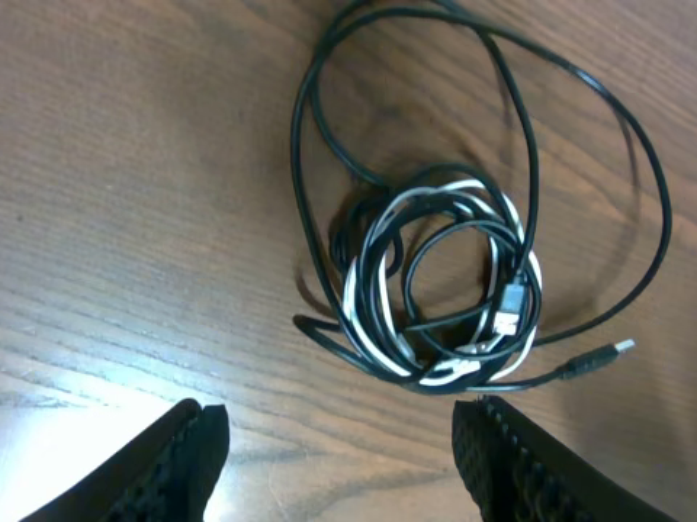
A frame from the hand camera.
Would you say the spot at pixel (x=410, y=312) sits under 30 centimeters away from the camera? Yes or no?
yes
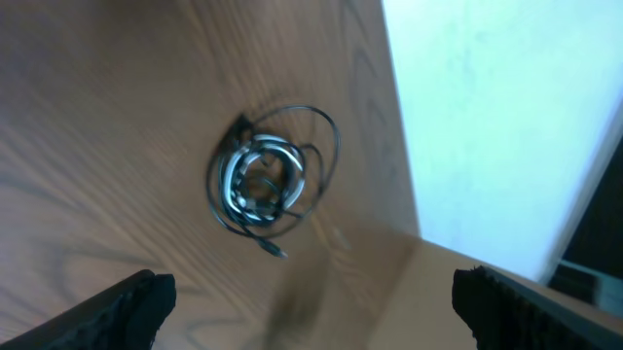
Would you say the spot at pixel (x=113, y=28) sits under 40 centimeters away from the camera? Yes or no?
yes
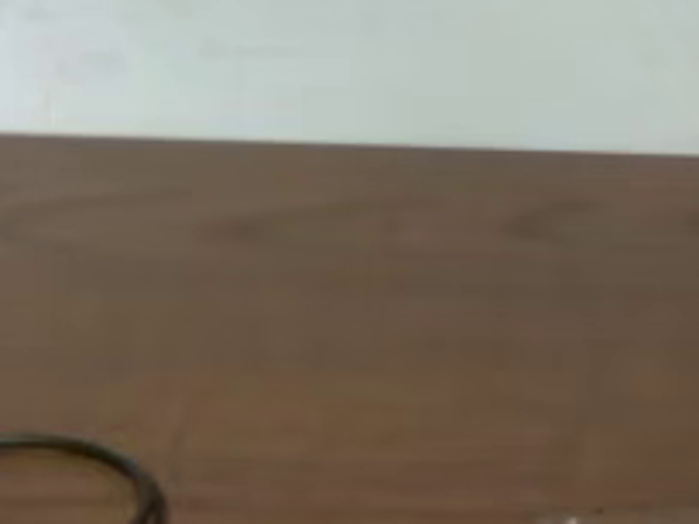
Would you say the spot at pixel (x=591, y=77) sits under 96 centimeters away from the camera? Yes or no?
yes
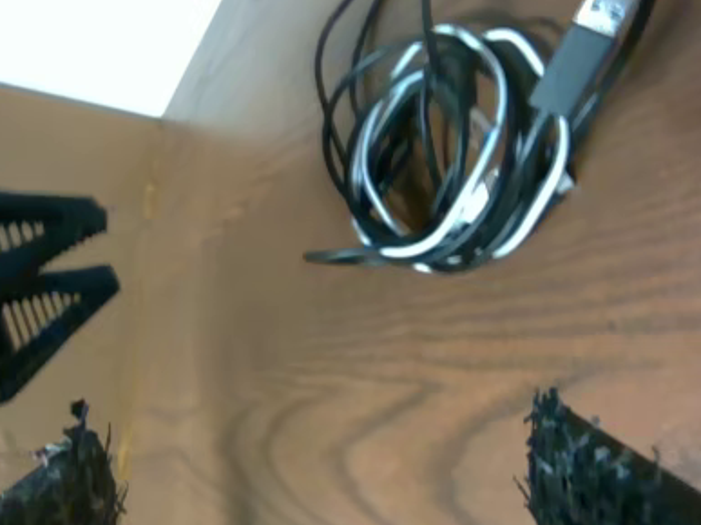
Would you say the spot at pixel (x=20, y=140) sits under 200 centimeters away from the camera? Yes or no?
yes
